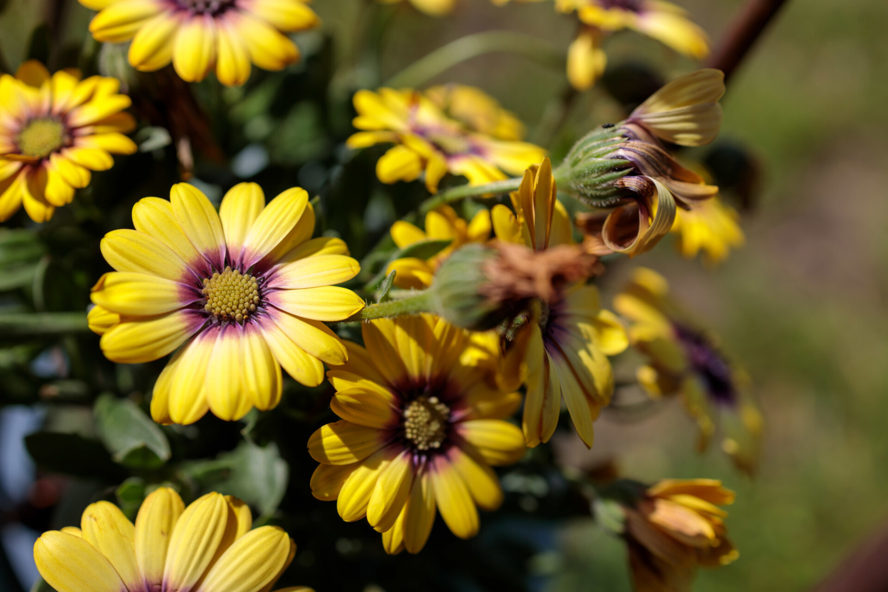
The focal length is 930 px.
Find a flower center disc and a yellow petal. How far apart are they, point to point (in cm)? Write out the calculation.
Flower center disc: pixel (231, 295), depth ≈ 20.6 cm
Yellow petal: pixel (148, 336), depth ≈ 19.1 cm
Offset across the image ≈ 1.6 cm
Depth offset = 20.6 - 19.1 = 1.5 cm
Straight-line distance = √(offset across the image² + depth offset²) = √(1.6² + 1.5²) = 2.2 cm
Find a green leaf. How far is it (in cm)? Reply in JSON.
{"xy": [245, 476], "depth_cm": 22.8}
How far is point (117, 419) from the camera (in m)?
0.241
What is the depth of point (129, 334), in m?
0.189
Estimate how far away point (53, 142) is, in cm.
22.9
